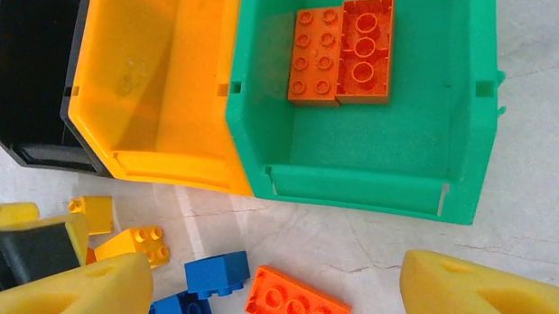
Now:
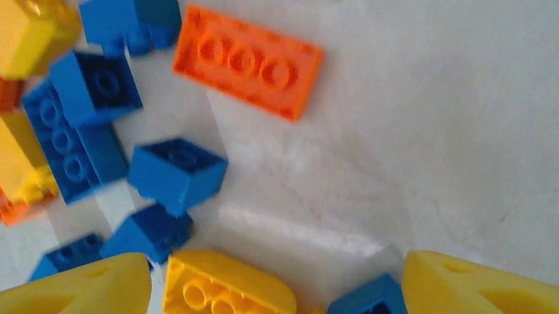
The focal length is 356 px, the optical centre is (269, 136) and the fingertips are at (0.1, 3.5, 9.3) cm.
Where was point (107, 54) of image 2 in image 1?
[200, 297]
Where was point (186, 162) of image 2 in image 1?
out of view
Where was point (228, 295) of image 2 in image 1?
out of view
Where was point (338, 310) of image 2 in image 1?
out of view
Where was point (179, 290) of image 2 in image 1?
out of view
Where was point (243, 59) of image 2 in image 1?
[296, 308]
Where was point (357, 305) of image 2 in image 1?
out of view
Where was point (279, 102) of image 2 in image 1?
out of view
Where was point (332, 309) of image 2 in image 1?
out of view
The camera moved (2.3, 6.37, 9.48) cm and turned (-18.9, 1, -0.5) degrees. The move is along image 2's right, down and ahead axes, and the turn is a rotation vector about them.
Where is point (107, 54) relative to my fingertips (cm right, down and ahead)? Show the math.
Same point in image 1: (200, 297)
Lens distortion: small
Corrected for the turn = (200, 297) rotated by (18.9, -1, 0.5) degrees = (199, 170)
Shift in y = 170 - 54 = 116 px
Pixels from centre = 170 - 136 = 34 px
Depth = (focal length * move down - pixels from centre * move ahead) / shift = (356 * 6.37 - 34 * 9.48) / 116 = (2267.72 - 322.32) / 116 = 1945.4 / 116 = 16.8 cm
Right of the camera = (x - centre x) * depth / focal length = (107 - 269) * 16.8 / 356 = -7.6 cm
Down from the camera = (y - centre y) * depth / focal length = (54 - 136) * 16.8 / 356 = -3.9 cm
From the fingertips = (right, down, depth) - fingertips = (-7.6, -3.9, 16.8) - (0.1, 3.5, 9.3) = (-7.7, -7.4, 7.5) cm
Would the fingertips close on that exact spot? no
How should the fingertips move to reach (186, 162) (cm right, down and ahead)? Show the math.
Same point in image 1: out of view, so can't triangulate
Depth by eye ≈ 15.9 cm
Right of the camera = (x - centre x) * depth / focal length = (186 - 269) * 15.9 / 356 = -3.7 cm
Down from the camera = (y - centre y) * depth / focal length = (162 - 136) * 15.9 / 356 = 1.2 cm
From the fingertips = (right, down, depth) - fingertips = (-3.7, 1.2, 15.9) - (0.1, 3.5, 9.3) = (-3.8, -2.3, 6.6) cm
Would the fingertips close on that exact spot? no
